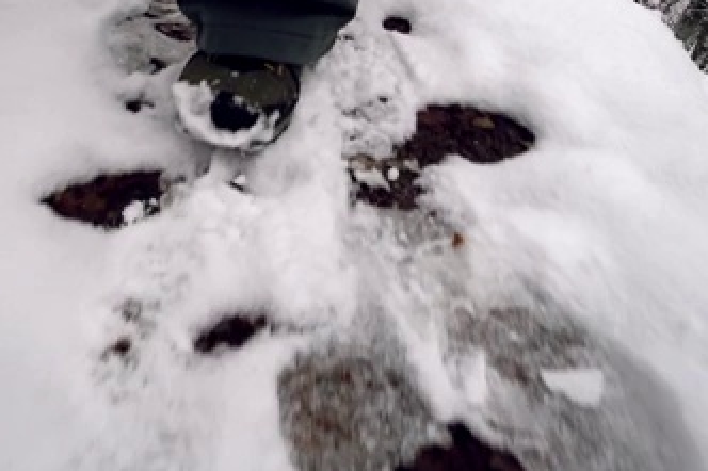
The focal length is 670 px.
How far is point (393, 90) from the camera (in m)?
0.747
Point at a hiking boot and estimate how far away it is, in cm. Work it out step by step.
Position in the image: (235, 99)
Edge pixels: (173, 99), (295, 101)
Apparent size = sqrt((295 - 173)^2 + (101 - 99)^2) = 122 px
Physical size: about 11.5 cm
Depth = focal length * physical size / apparent size = 670 * 11.5 / 122 = 63.2 cm
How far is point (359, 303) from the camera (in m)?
0.553
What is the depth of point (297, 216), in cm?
60.7
